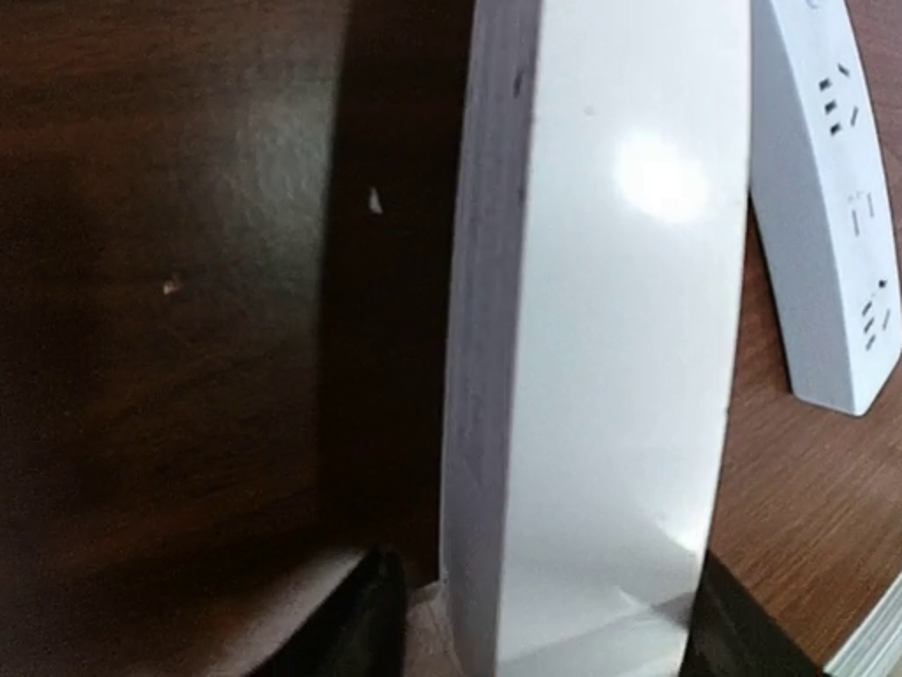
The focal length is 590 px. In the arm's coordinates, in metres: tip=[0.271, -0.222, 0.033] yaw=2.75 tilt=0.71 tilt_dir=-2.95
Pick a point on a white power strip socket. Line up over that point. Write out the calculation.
White power strip socket: at (820, 184)
Where the gripper would land: (541, 578)
Gap right in the image ≈ 0.090 m
Gap up in the image ≈ 0.073 m
Image right, in the arm's axes = (cos(yaw), sin(yaw)) = (cos(2.75), sin(2.75)) = (-0.924, 0.382)
Image up, in the arm's axes = (-sin(yaw), cos(yaw)) = (-0.382, -0.924)
Move = gap right × image right + gap up × image up = 0.090 × (-0.924, 0.382) + 0.073 × (-0.382, -0.924) = (-0.111, -0.033) m
New position = tip + move = (0.271, -0.222) + (-0.111, -0.033) = (0.160, -0.255) m
Distance to move = √((-0.111)² + (-0.033)²) = 0.116 m
Lined up before the move (within 0.02 m)? 0.116 ≥ 0.02, so no
